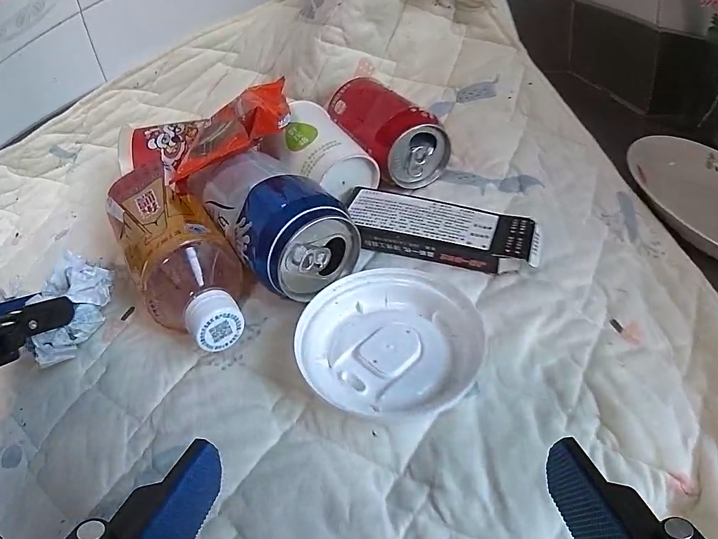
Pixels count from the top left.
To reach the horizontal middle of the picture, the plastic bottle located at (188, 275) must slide right.
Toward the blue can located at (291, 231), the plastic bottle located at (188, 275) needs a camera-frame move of 0.061 m right, 0.021 m up and 0.006 m back.
